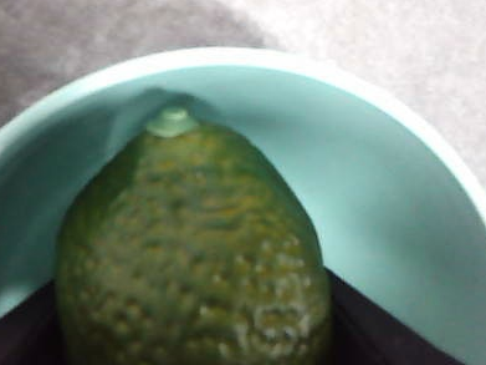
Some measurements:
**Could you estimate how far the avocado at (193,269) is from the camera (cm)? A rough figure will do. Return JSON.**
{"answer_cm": 9}

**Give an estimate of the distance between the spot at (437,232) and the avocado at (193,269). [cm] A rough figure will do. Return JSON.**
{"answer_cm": 6}

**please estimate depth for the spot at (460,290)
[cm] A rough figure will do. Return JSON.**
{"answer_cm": 13}

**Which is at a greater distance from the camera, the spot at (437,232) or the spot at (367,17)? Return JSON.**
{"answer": "spot at (367,17)"}

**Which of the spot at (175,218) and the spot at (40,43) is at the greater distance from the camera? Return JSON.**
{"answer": "spot at (40,43)"}

